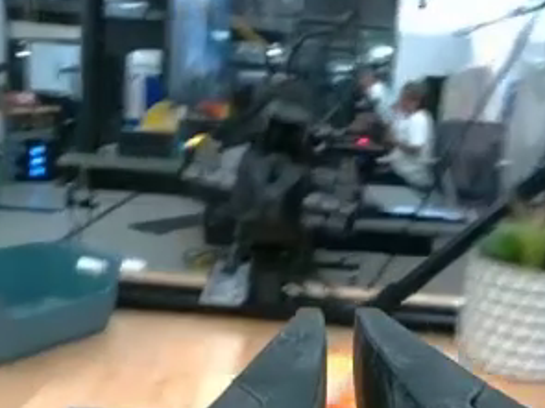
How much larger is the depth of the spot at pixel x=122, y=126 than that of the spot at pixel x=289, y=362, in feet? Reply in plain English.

Relative to the camera, the spot at pixel x=122, y=126 is deeper than the spot at pixel x=289, y=362 by 3.9ft.

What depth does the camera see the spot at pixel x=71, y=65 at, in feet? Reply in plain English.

The estimated depth of the spot at pixel x=71, y=65 from the camera is 17.9ft.

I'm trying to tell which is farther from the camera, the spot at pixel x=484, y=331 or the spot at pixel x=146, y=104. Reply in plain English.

From the camera's viewpoint, the farther of the spot at pixel x=484, y=331 and the spot at pixel x=146, y=104 is the spot at pixel x=146, y=104.

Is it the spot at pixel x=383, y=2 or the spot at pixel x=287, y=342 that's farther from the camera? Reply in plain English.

Checking the spot at pixel x=383, y=2 against the spot at pixel x=287, y=342, the farther from the camera turns out to be the spot at pixel x=383, y=2.

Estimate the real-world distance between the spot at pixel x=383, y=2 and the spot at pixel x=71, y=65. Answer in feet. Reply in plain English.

As the crow flies, the spot at pixel x=383, y=2 to the spot at pixel x=71, y=65 is 9.1ft.

